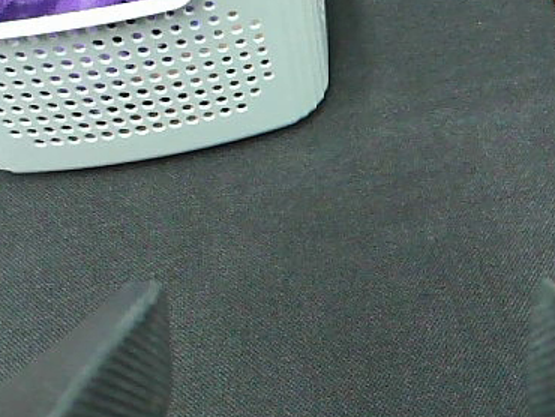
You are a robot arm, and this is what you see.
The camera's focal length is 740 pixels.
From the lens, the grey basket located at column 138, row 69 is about 0.411 m away.
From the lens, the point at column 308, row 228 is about 0.431 m away.
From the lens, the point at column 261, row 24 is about 0.397 m away.
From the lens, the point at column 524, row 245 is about 0.401 m away.
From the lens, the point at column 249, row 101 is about 0.442 m away.
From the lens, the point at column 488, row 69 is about 0.478 m away.
